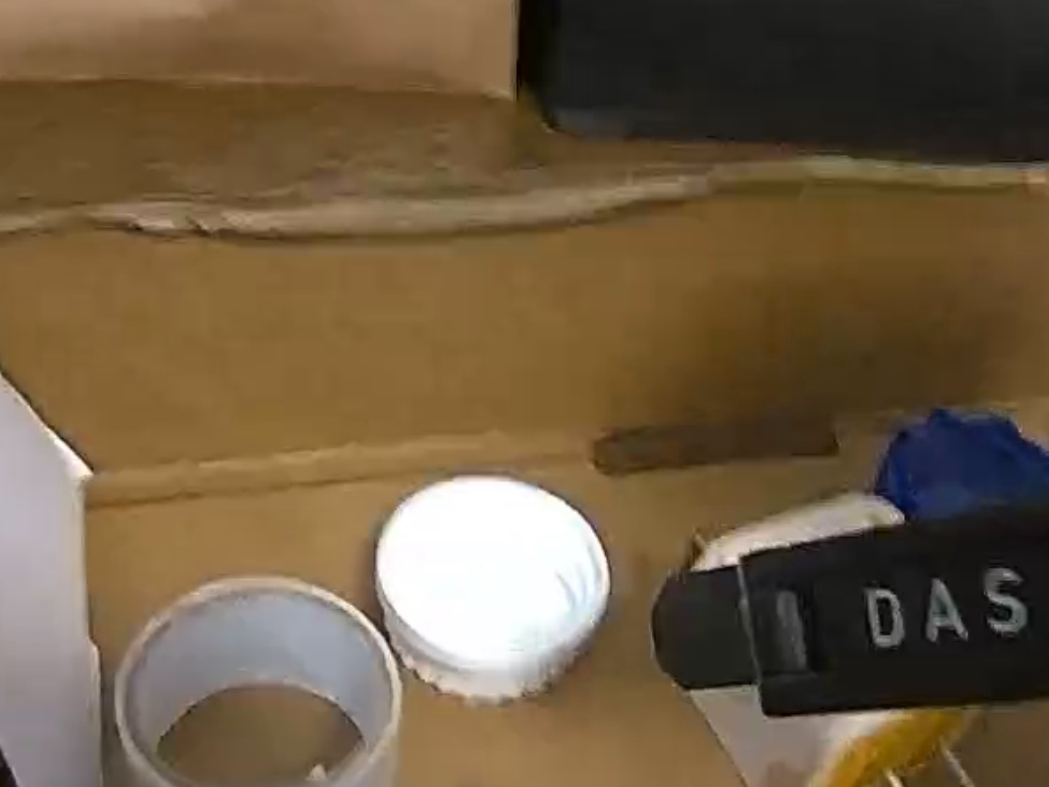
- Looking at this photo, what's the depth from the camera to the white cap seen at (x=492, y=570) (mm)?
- about 228 millimetres
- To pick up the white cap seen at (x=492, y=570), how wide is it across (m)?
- about 0.040 metres
